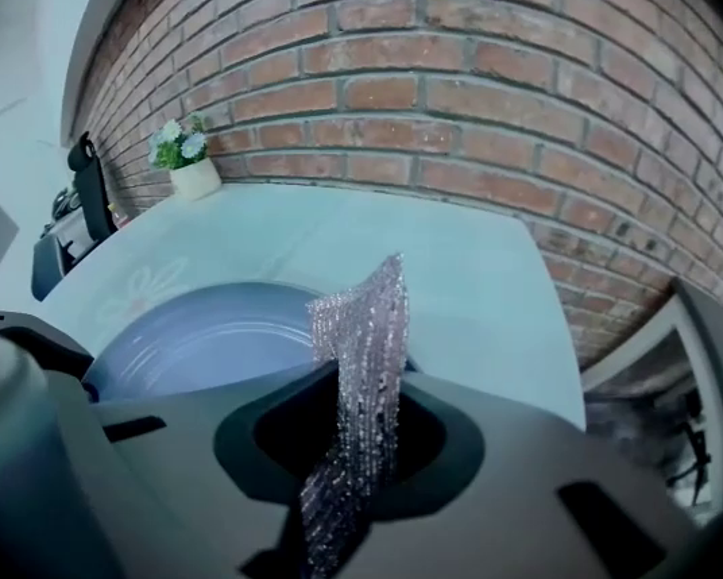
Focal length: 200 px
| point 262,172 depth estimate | 14.3 inches |
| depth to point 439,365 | 5.2 inches |
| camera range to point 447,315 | 6.2 inches |
